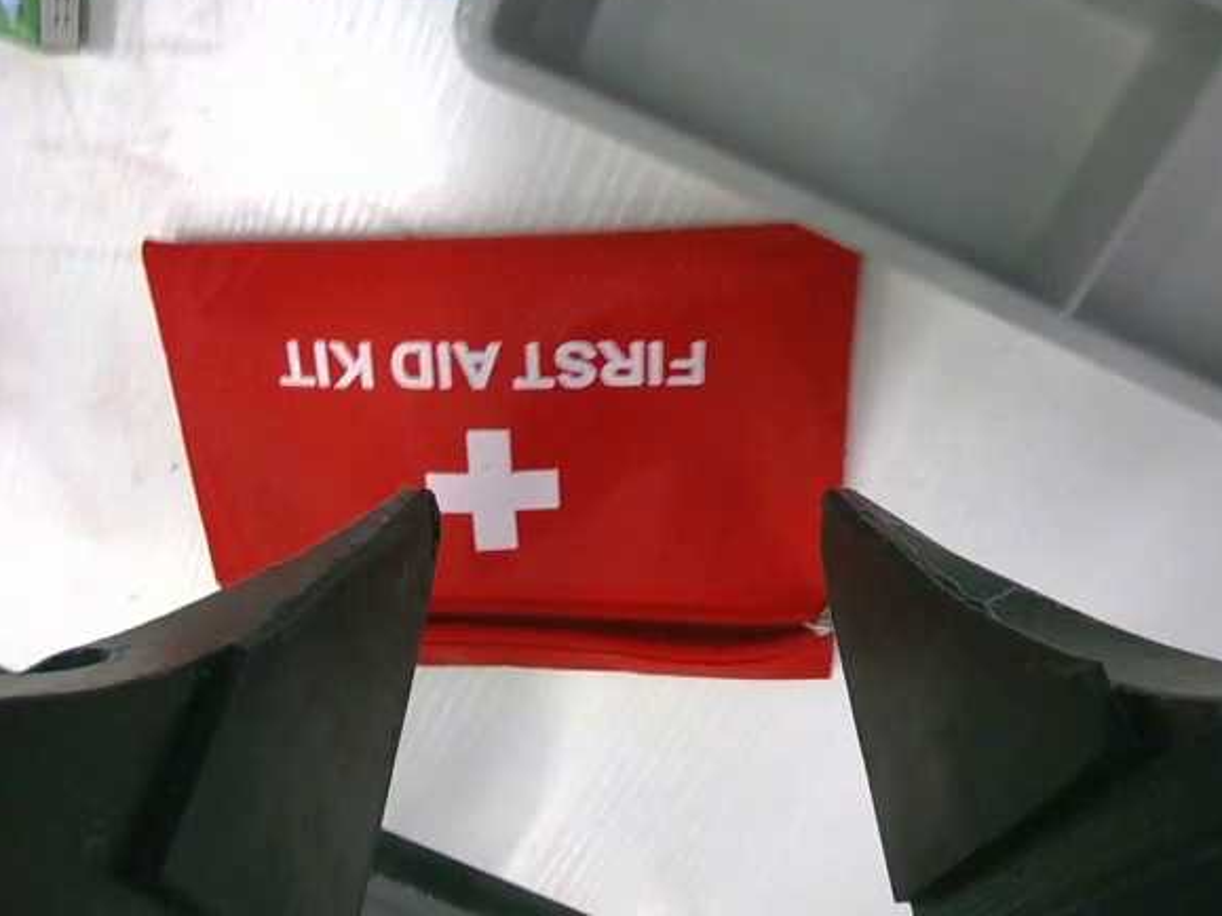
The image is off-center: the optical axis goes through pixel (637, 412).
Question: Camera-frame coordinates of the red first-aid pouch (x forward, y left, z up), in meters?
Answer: (0.223, 0.005, 0.001)

